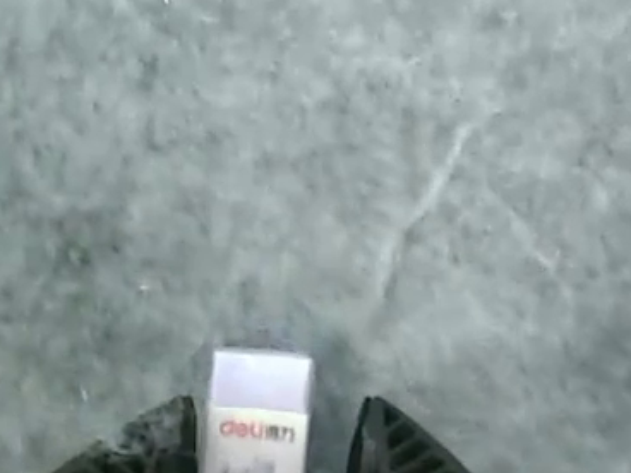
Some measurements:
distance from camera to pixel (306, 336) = 15.5 cm
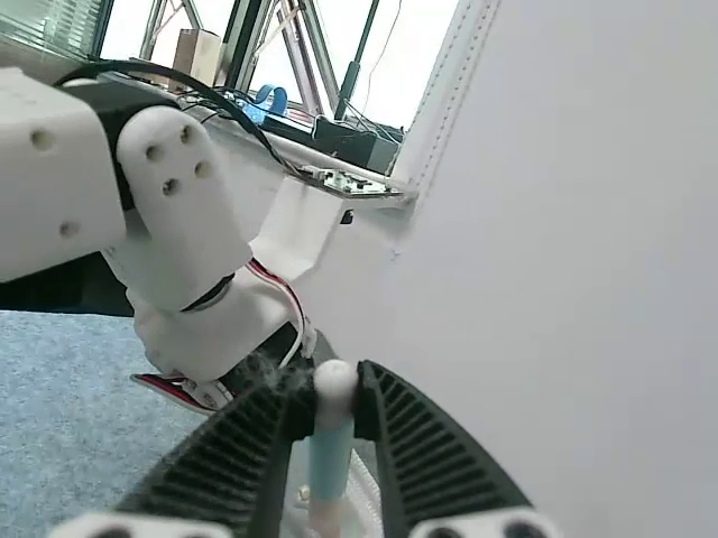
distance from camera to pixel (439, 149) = 71.1 cm
